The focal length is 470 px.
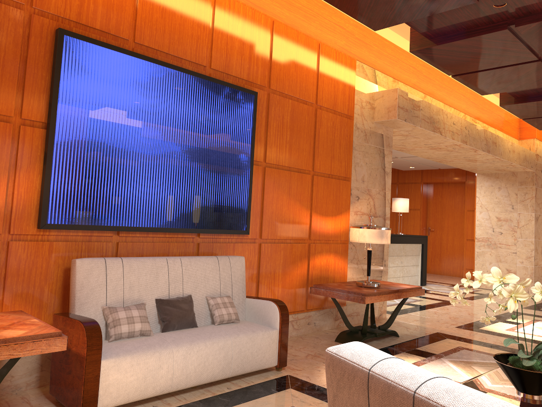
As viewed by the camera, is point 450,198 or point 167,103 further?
point 450,198

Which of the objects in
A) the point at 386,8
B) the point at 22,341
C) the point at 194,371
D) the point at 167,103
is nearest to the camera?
the point at 22,341

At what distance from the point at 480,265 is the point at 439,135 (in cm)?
542

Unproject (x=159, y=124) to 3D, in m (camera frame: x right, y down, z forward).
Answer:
(-0.95, -0.51, 3.97)

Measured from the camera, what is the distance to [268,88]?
16.5ft

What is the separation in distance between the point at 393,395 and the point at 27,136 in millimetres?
3105

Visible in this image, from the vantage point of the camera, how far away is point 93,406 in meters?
2.83

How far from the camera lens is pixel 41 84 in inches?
132

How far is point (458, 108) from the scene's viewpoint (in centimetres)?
853

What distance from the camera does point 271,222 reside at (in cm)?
500

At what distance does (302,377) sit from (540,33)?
401cm

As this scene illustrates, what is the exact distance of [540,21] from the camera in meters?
4.41

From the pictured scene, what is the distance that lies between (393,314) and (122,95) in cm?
383

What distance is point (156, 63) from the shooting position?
13.0 feet

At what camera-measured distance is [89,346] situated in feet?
9.26

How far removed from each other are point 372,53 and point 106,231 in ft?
14.7

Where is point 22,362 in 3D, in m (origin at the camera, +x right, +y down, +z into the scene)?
(-1.74, 1.24, 3.28)

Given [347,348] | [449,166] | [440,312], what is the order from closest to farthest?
[347,348], [440,312], [449,166]

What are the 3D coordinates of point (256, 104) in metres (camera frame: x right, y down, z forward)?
(-0.14, -0.82, 4.79)

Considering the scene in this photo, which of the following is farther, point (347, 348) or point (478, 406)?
point (347, 348)

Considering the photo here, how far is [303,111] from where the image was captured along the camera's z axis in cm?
539

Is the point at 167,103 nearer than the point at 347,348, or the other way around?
the point at 347,348

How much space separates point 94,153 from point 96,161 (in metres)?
0.06
